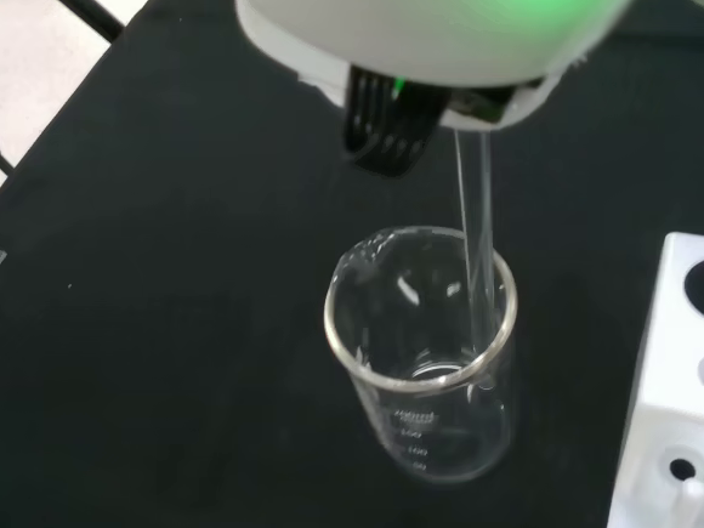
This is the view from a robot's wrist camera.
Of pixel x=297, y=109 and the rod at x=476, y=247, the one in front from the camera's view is the rod at x=476, y=247.
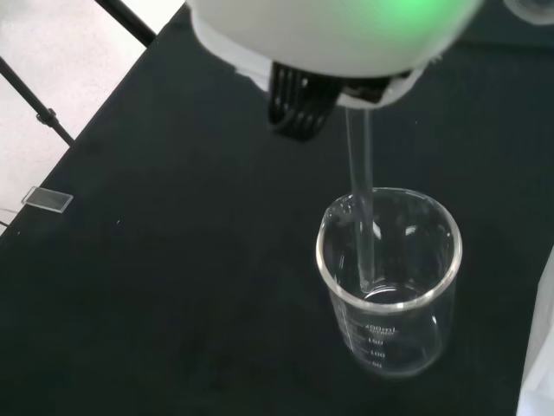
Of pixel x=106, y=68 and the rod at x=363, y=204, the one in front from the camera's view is the rod at x=363, y=204.
